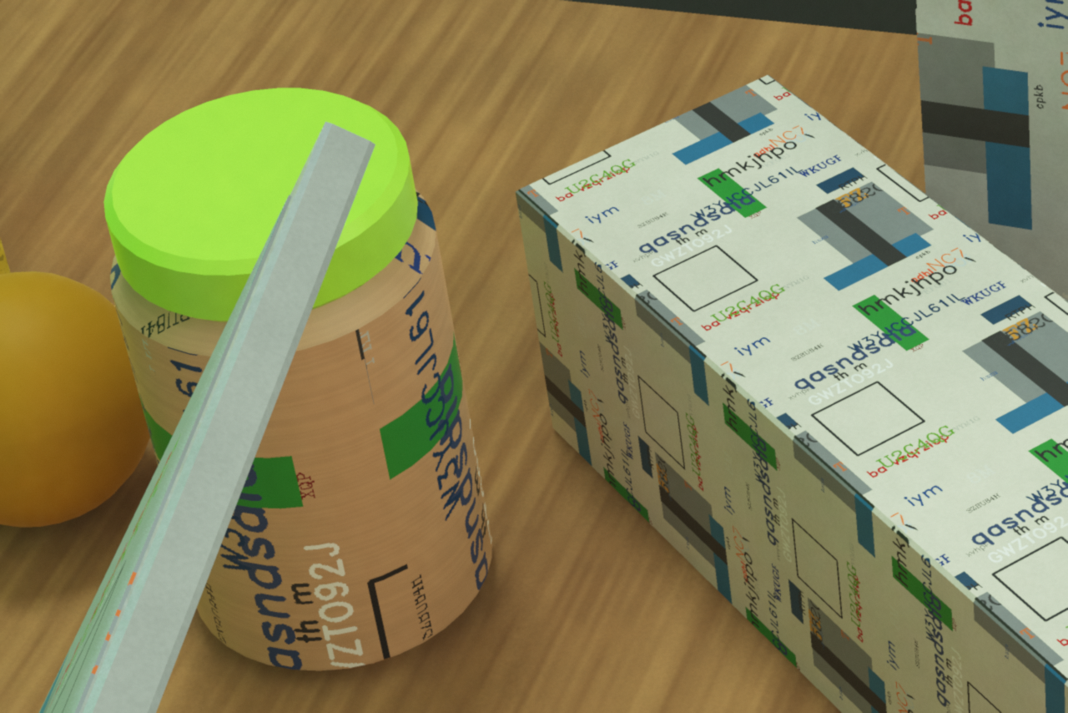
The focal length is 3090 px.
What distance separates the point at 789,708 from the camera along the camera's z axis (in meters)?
0.63

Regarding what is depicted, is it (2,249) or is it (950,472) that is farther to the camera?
(2,249)

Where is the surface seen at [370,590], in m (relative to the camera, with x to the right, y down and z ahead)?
(-0.033, 0.048, 0.630)

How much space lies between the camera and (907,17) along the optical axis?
1226 millimetres

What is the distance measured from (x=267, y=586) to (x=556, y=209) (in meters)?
0.10

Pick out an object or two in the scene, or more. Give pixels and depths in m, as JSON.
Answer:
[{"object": "jar", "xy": [355, 402], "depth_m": 0.601}]

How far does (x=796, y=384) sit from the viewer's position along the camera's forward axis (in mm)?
598

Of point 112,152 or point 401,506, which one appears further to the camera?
point 112,152

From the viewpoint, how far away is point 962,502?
566 mm

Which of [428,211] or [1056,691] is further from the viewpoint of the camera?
[428,211]

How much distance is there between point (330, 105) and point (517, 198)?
0.06 meters

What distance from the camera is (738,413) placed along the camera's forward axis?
60.4cm

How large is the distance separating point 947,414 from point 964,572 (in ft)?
0.14

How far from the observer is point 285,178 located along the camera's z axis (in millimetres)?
598

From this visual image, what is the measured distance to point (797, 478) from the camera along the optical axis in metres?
0.59

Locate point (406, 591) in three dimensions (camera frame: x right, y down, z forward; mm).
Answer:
(-26, 48, 635)

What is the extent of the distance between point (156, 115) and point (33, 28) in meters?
0.06

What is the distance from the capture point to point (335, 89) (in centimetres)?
81.9
